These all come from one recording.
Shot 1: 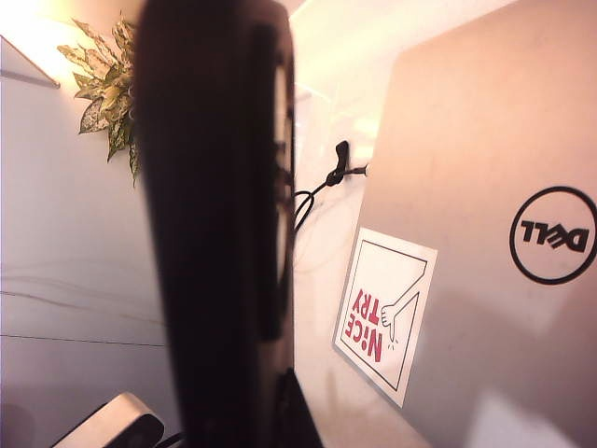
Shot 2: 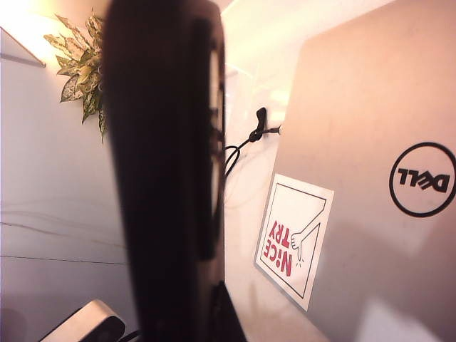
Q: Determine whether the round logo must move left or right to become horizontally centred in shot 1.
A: Left
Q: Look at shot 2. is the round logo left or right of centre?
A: Right
